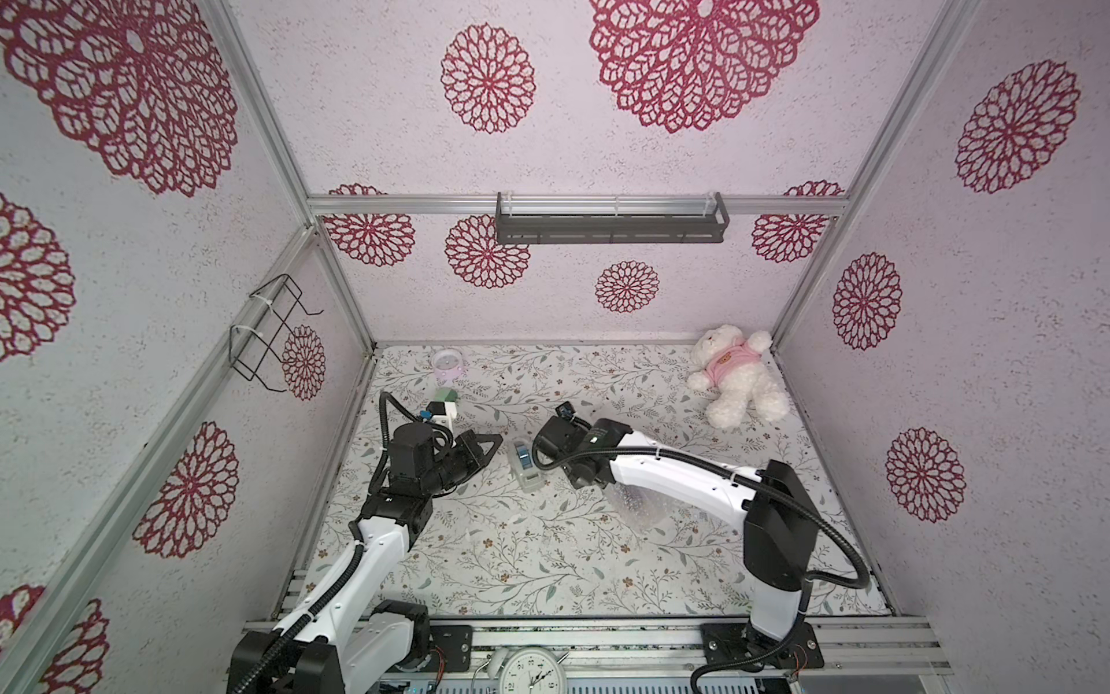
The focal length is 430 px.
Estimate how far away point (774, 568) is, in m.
0.484
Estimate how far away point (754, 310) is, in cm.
120.5
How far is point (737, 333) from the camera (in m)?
1.122
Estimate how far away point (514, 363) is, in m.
1.199
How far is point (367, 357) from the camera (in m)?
1.268
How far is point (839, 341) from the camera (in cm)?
101.9
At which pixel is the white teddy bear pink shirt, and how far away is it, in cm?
(731, 365), 107.0 cm
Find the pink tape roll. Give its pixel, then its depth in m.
(450, 367), 1.151 m
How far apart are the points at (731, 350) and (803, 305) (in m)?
0.252
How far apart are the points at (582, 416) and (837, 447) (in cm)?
62.3
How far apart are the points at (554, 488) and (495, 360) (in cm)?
42.1
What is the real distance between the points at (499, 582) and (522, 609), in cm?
6.6
